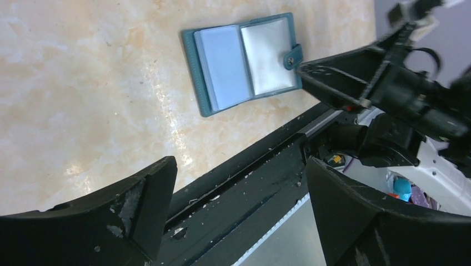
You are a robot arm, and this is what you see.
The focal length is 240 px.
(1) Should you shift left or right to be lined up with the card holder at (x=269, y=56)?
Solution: right
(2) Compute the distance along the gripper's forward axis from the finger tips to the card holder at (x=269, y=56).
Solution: 20.1 cm
